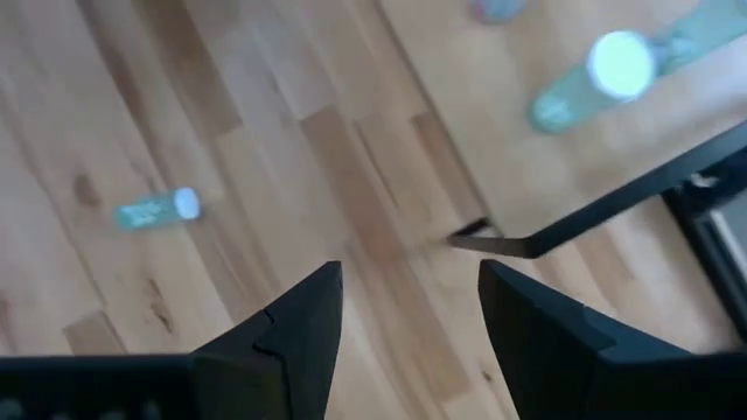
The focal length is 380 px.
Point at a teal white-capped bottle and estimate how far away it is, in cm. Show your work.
Location: (169, 208)
Opposite edges: (114, 219), (199, 200)
Size in pixels = sqrt((199 - 114)^2 + (219 - 200)^2) = 87 px
Physical size: about 7.1 cm
Depth = focal length * physical size / size in pixels = 380 * 7.1 / 87 = 31.0 cm
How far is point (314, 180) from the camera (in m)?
0.34
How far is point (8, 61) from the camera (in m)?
0.33
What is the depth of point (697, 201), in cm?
34.1
